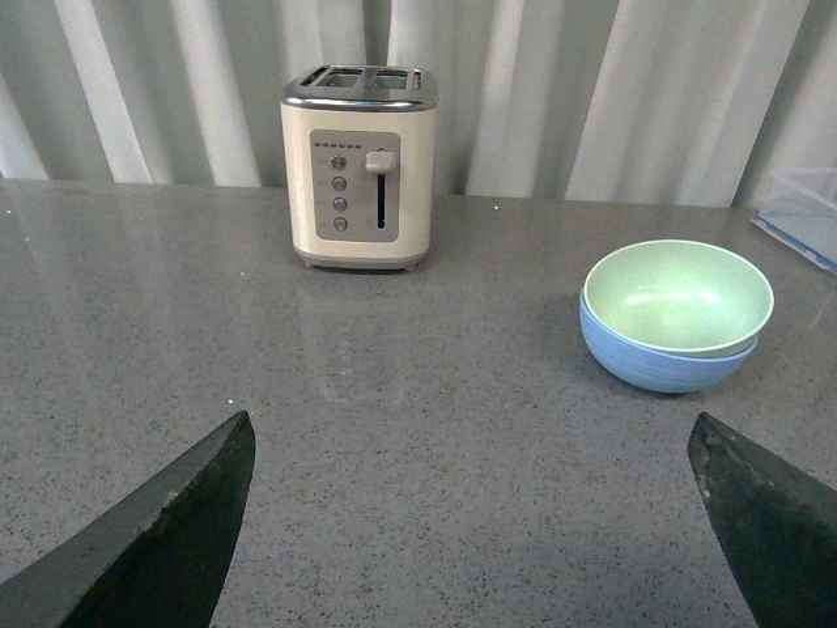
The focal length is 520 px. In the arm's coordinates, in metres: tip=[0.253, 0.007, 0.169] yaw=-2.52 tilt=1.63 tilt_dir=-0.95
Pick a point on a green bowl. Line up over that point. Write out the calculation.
Green bowl: pixel (676, 295)
Where the gripper would land: below the image
Gap right in the image: about 0.222 m
Gap up in the image: about 0.338 m
Image right, in the arm's axes = (cos(yaw), sin(yaw)) = (cos(-2.52), sin(-2.52)) = (-0.813, -0.582)
Image up, in the arm's axes = (-sin(yaw), cos(yaw)) = (0.582, -0.813)
Move = gap right * image right + gap up * image up = 0.222 * (-0.813, -0.582) + 0.338 * (0.582, -0.813) = (0.016, -0.404) m
Goal = tip + move = (0.253, 0.007) + (0.016, -0.404) = (0.269, -0.397) m
Length of the move = sqrt(0.016^2 + (-0.404)^2) = 0.404 m
Already lined up (within 0.02 m)? 0.404 >= 0.02, so no
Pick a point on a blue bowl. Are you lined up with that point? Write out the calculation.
Blue bowl: pixel (661, 363)
Where the gripper would land: below the image
Gap right in the image: about 0.165 m
Gap up in the image: about 0.231 m
Image right, in the arm's axes = (cos(yaw), sin(yaw)) = (cos(-2.52), sin(-2.52)) = (-0.813, -0.582)
Image up, in the arm's axes = (-sin(yaw), cos(yaw)) = (0.582, -0.813)
Move = gap right * image right + gap up * image up = 0.165 * (-0.813, -0.582) + 0.231 * (0.582, -0.813) = (0.000, -0.284) m
Goal = tip + move = (0.253, 0.007) + (0.000, -0.284) = (0.253, -0.277) m
Length of the move = sqrt(0.000^2 + (-0.284)^2) = 0.284 m
Lined up (within 0.02 m)? 0.284 >= 0.02, so no
